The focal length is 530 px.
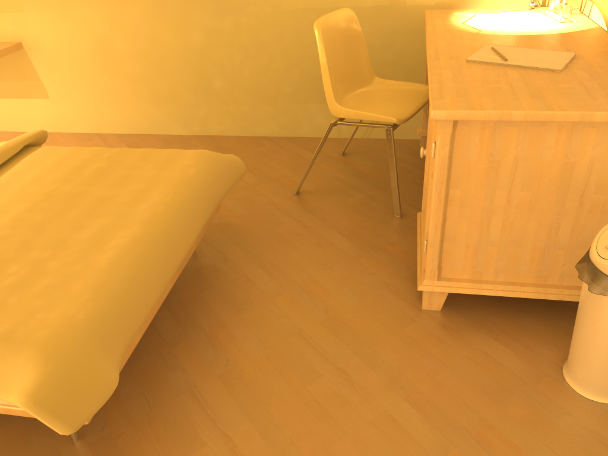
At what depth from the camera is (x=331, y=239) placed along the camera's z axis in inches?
86.8

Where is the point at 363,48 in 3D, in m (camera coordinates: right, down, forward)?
(0.28, -0.84, 2.48)

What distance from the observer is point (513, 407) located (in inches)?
57.2

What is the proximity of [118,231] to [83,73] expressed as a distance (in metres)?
2.06

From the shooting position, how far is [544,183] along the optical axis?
4.95 ft

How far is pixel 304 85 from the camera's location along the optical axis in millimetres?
2983

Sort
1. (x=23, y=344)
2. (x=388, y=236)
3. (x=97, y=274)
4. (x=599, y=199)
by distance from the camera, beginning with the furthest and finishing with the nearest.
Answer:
(x=388, y=236)
(x=599, y=199)
(x=97, y=274)
(x=23, y=344)

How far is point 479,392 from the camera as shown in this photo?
1501mm

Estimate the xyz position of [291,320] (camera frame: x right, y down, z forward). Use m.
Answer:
(-0.04, 0.32, 1.80)

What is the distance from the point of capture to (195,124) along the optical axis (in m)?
3.24

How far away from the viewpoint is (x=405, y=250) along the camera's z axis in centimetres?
211

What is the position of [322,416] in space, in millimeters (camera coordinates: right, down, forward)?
(52, 524, 1462)

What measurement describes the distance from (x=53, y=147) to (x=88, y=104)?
1.31m

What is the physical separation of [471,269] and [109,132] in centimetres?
255

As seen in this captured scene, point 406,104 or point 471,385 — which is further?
point 406,104

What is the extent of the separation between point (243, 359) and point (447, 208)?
79cm

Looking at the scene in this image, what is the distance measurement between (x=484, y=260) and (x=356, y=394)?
0.59 metres

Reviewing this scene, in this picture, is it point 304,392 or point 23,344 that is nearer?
point 23,344

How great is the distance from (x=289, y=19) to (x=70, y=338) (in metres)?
2.16

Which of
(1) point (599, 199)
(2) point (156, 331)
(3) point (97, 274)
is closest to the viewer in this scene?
(3) point (97, 274)

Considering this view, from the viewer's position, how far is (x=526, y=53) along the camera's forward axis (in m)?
1.79

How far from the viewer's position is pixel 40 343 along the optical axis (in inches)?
45.5

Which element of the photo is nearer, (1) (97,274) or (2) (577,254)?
(1) (97,274)
